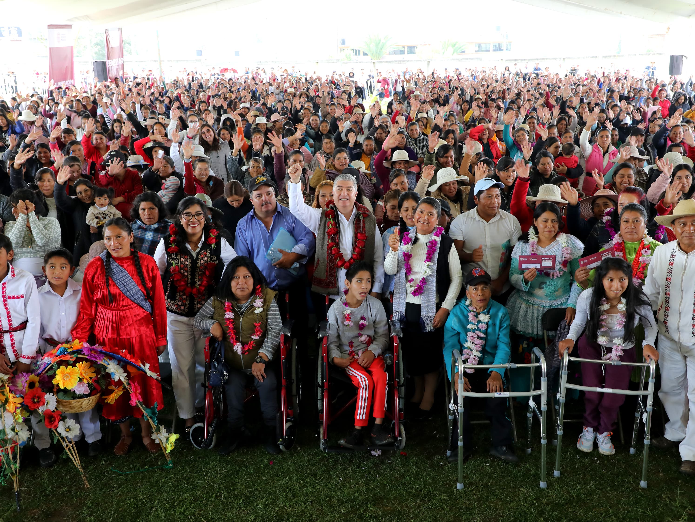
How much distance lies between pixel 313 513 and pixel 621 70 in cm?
4336

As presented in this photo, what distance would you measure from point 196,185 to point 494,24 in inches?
3201

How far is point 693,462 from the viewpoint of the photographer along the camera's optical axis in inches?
141

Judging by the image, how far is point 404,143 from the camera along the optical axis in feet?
23.9

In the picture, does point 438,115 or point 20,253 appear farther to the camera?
point 438,115

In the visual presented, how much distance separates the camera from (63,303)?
3910 mm

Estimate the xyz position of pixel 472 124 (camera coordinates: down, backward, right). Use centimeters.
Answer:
(-274, -1151, 251)

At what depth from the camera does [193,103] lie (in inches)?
691

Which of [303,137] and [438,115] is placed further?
[438,115]

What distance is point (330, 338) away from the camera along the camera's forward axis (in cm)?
414

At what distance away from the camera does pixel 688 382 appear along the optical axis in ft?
12.0

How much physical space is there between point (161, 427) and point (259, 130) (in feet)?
16.0

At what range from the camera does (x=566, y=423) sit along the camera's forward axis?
4242 mm

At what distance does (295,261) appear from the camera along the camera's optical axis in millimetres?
4543

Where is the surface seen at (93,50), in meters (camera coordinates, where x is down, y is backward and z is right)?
(-22.82, -63.11, -27.60)

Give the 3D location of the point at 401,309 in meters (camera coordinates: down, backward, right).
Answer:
(0.36, -4.27, 0.40)

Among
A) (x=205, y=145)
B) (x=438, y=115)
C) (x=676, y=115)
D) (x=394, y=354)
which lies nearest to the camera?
(x=394, y=354)

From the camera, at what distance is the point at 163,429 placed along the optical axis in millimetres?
3773

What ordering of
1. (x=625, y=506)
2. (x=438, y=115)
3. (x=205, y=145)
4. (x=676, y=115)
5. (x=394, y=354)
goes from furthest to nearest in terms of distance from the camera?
1. (x=438, y=115)
2. (x=676, y=115)
3. (x=205, y=145)
4. (x=394, y=354)
5. (x=625, y=506)

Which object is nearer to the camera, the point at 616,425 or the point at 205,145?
the point at 616,425

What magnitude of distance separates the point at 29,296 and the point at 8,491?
1.22 meters

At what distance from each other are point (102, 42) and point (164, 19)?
2921 cm

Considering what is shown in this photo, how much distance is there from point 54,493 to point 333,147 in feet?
18.6
